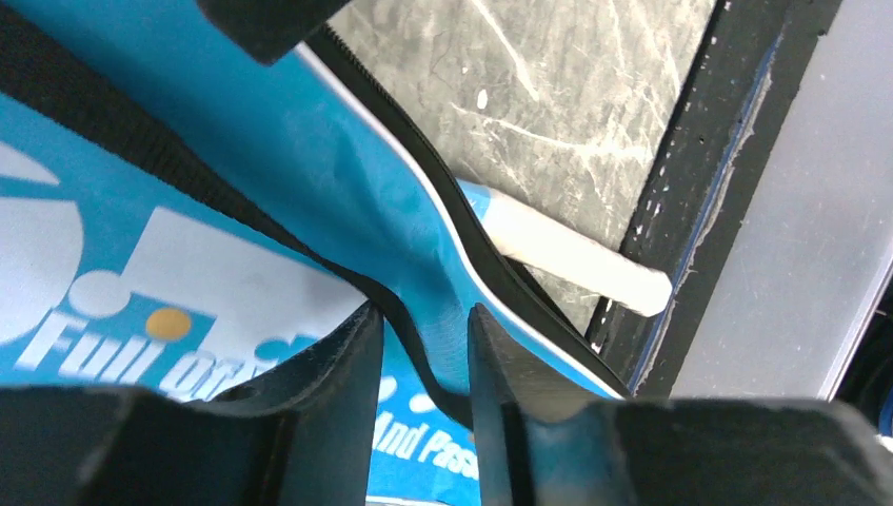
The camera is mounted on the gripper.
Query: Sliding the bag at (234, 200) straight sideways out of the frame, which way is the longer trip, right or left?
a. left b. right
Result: b.
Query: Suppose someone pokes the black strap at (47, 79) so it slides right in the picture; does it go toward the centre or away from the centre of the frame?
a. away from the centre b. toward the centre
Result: b.
